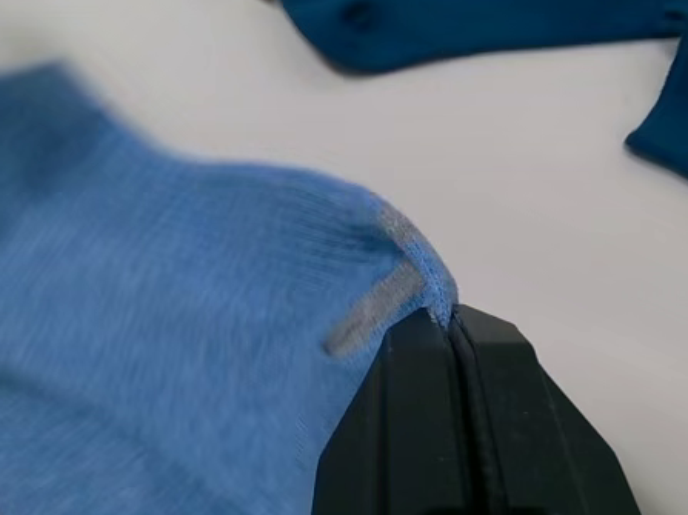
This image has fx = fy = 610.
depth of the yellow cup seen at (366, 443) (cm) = Not in this picture.
greater camera distance (point (485, 394), the light blue sock seen at (179, 360)) = light blue sock seen at (179, 360)
point (582, 458) depth value (cm) = 6
